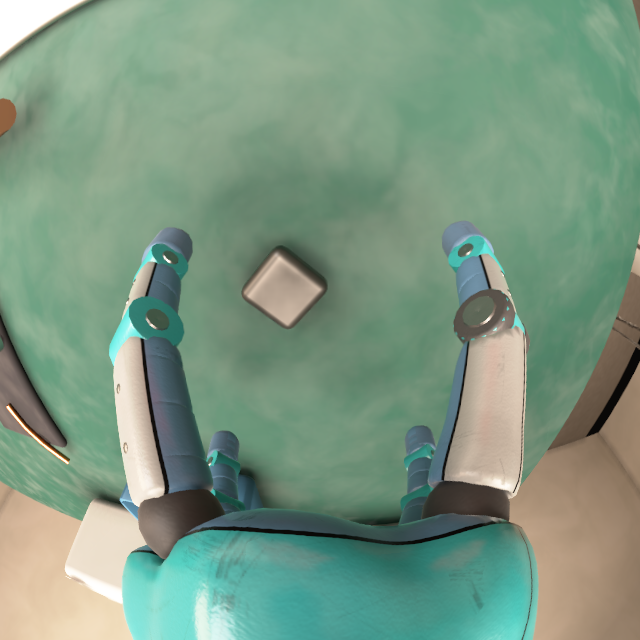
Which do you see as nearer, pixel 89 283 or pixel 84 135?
pixel 84 135

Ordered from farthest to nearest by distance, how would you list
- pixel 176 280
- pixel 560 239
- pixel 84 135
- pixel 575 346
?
pixel 575 346
pixel 560 239
pixel 84 135
pixel 176 280

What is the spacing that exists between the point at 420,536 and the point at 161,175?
16.8cm

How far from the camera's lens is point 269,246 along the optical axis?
0.148 meters

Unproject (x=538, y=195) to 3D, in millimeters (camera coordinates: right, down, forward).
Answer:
(127, -72, 133)

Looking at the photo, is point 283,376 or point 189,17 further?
point 283,376

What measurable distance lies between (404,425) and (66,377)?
0.280 metres

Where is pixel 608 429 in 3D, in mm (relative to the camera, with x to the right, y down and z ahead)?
(2196, 833, 1440)

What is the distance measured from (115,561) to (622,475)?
267.3 cm

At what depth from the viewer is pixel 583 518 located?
1012 mm

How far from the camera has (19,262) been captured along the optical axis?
5.50 inches

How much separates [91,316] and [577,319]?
0.351m

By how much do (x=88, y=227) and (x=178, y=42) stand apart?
0.114 metres

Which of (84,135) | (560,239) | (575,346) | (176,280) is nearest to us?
(176,280)

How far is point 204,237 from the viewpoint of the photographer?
0.144m

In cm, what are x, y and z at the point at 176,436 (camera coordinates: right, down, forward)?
(-2.5, 2.0, 4.6)

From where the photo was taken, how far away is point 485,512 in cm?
3.5

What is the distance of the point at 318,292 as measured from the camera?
14.5cm

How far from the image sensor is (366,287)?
159 mm

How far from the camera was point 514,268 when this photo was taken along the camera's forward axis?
15.4 cm

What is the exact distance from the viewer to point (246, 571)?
0.074ft

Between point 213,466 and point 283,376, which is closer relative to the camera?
point 213,466

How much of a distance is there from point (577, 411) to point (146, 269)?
2194 mm
